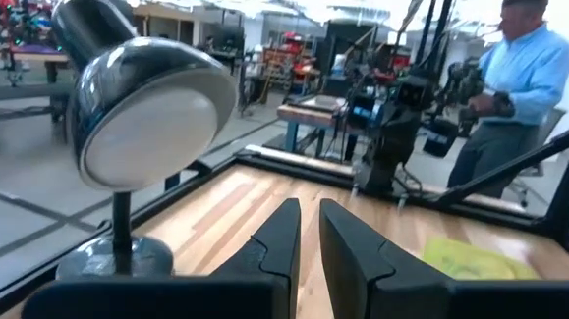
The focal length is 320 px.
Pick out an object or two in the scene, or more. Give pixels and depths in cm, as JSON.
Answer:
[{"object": "blue shirt", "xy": [518, 71], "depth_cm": 155.8}]

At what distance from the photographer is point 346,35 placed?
3.533 meters

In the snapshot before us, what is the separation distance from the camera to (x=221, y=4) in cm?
463.3

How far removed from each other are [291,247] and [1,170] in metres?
3.390

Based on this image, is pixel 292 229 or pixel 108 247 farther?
pixel 108 247

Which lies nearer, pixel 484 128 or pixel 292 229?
pixel 292 229

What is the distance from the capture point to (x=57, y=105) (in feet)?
12.025

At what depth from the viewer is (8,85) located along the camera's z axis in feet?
10.096

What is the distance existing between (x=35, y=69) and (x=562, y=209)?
179.02 inches

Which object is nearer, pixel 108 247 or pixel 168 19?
pixel 108 247

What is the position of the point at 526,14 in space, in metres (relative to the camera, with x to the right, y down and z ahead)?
(1.179, -0.709, 1.540)

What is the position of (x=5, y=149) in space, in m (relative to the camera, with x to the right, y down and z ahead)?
(-2.632, -0.092, 2.964)

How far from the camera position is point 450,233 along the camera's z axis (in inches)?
24.50

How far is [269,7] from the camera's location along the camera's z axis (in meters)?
4.567

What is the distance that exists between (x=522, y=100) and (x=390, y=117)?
1357 mm

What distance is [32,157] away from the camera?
288.4cm

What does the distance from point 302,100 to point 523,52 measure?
1.258 metres

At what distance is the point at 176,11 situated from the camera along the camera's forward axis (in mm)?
4638
